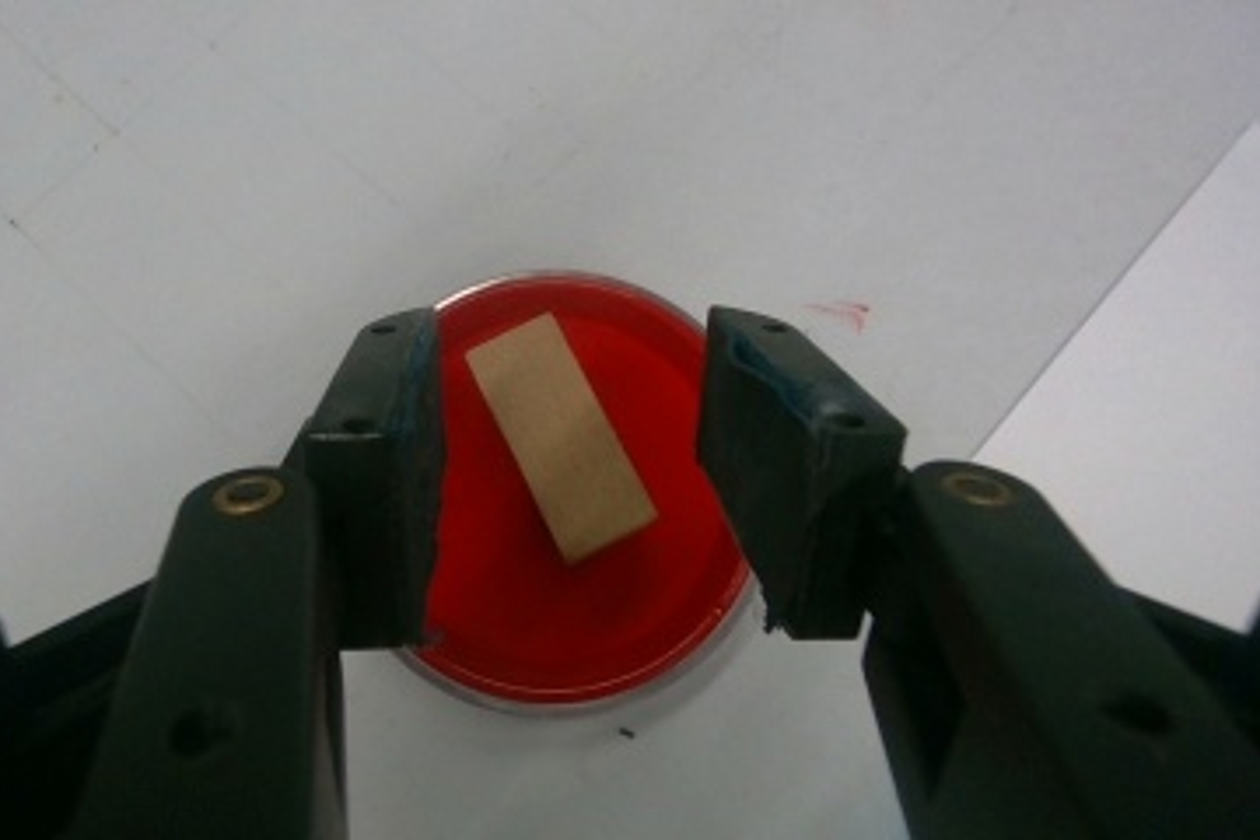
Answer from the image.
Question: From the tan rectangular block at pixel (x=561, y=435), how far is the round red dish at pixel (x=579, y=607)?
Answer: roughly 3 centimetres

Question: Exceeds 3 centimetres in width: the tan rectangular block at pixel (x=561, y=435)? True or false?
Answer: false

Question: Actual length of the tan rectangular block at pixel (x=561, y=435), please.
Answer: roughly 4 centimetres

